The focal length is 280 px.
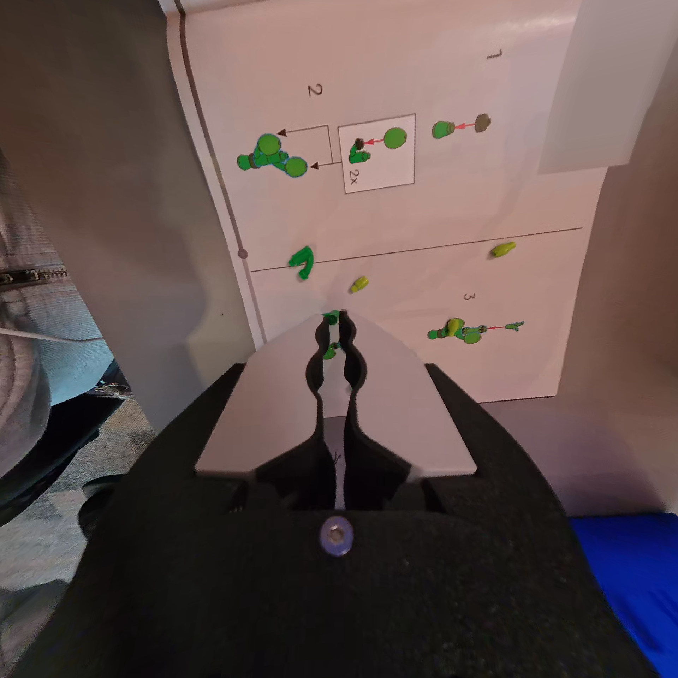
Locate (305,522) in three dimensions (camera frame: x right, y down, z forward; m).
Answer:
(-0.006, 0.033, 0.051)

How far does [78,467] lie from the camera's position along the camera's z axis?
3.845 feet

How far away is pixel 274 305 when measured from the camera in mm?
155

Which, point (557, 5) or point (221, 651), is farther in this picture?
point (557, 5)

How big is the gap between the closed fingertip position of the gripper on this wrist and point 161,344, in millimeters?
106

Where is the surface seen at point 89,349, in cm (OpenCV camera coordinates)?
(-19.9, 0.8, 22.7)

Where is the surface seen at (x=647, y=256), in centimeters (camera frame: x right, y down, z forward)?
(15.3, -4.1, 14.1)

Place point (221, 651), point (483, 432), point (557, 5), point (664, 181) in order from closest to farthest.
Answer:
1. point (221, 651)
2. point (483, 432)
3. point (557, 5)
4. point (664, 181)

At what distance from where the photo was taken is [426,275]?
147 mm

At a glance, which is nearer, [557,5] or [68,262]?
[557,5]

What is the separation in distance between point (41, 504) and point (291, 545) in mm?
1912

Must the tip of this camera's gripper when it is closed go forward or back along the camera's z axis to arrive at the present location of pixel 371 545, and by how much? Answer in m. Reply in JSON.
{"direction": "back", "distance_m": 0.095}

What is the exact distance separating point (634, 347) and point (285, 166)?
21.1 centimetres

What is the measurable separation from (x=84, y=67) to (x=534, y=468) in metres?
0.21

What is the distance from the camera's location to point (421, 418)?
0.08m

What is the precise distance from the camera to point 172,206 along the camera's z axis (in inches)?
5.37

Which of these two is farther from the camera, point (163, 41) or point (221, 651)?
point (163, 41)

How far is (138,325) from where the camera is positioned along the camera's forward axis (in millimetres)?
161

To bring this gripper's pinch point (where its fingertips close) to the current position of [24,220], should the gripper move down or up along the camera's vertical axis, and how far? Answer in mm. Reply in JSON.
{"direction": "up", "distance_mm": 55}

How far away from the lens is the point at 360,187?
13.1 cm

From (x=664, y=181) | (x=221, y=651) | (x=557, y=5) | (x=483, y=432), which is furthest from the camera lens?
(x=664, y=181)

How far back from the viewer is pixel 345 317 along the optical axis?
0.12m

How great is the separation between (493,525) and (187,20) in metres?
0.19

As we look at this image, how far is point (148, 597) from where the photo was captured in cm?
4.2

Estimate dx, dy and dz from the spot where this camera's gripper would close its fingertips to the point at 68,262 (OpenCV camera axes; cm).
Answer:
(-13.9, -2.9, 0.5)

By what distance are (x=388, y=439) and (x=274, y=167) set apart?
0.12 metres

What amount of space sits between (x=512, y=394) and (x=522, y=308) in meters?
0.06
